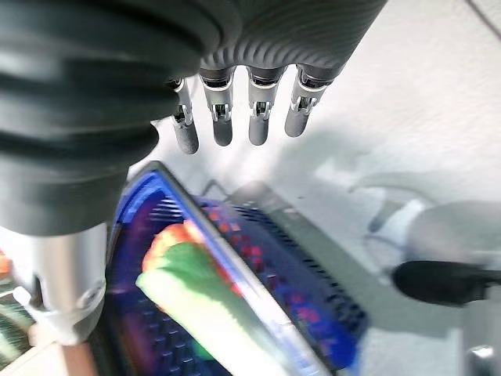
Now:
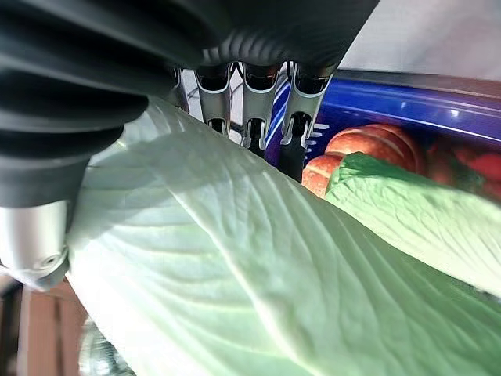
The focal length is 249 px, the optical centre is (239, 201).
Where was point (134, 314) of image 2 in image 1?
out of view
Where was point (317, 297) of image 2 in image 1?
out of view
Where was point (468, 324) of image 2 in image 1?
out of view
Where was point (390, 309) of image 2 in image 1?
out of view
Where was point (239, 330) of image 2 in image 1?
out of view
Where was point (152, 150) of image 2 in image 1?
out of view
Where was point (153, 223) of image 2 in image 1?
out of view
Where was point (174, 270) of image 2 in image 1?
out of view
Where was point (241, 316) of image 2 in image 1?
out of view
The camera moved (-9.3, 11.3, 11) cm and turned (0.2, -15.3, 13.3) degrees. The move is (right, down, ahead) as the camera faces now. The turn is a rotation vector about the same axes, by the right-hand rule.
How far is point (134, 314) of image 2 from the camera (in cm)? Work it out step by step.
Match in image 1: out of view, so can't triangulate
Depth by eye ≈ 7.1 cm
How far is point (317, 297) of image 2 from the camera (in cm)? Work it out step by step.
Match in image 1: out of view, so can't triangulate
Depth by eye ≈ 6.4 cm
